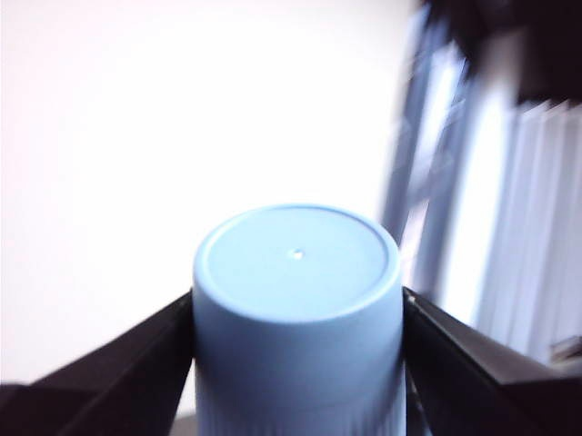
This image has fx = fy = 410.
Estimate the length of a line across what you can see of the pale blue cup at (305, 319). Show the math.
Actual size ≈ 5.5 cm
Endpoints: (194, 319), (402, 319)
Size in pixels = 402 − 194 = 208 px
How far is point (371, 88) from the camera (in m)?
1.05
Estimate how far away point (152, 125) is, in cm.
69.0
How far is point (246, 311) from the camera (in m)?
0.09
